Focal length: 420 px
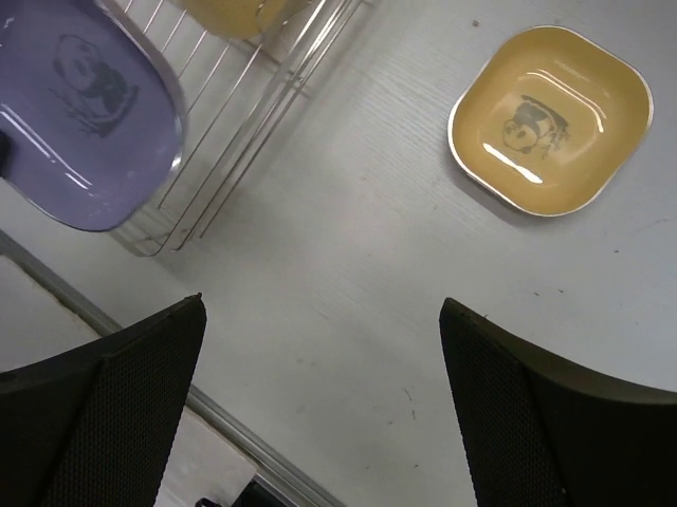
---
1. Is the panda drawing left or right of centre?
Right.
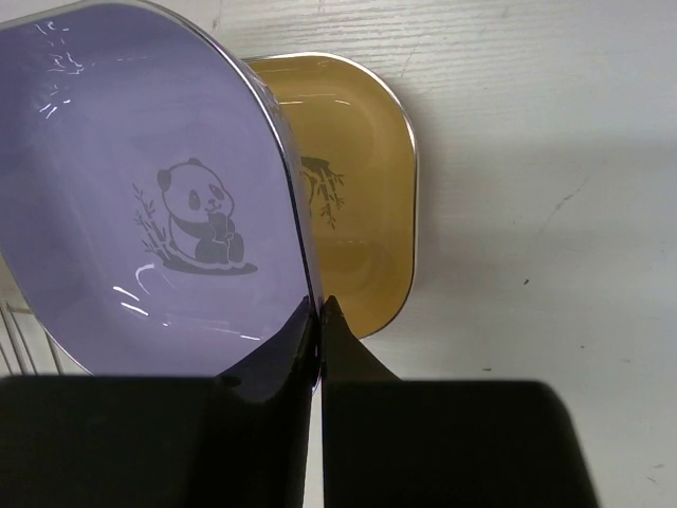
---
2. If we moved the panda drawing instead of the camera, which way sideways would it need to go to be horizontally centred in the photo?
Right.
